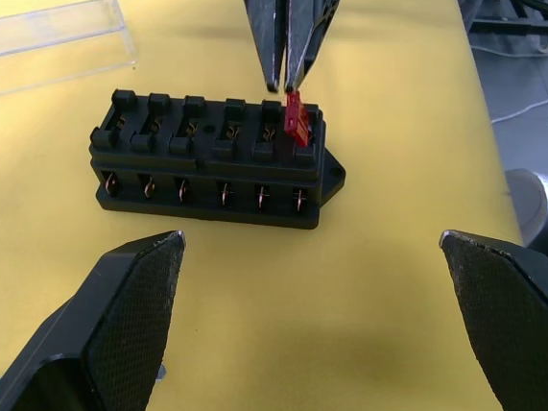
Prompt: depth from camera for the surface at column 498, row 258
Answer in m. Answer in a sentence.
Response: The depth of the surface at column 498, row 258 is 0.077 m.

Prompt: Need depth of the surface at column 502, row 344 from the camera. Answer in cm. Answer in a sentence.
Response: Along the camera's viewing axis, the surface at column 502, row 344 is 7.5 cm out.

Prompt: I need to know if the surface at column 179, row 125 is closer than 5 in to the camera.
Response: nope

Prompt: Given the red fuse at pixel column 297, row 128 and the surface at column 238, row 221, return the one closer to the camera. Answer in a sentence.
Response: Between the red fuse at pixel column 297, row 128 and the surface at column 238, row 221, the lens is nearest to the red fuse at pixel column 297, row 128.

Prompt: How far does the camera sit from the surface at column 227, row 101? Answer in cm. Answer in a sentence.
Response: The surface at column 227, row 101 has a depth from the camera of 15.7 cm.

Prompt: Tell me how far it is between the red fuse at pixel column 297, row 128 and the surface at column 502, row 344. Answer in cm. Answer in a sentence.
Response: Measured in 3D, the distance from the red fuse at pixel column 297, row 128 to the surface at column 502, row 344 is 9.4 cm.

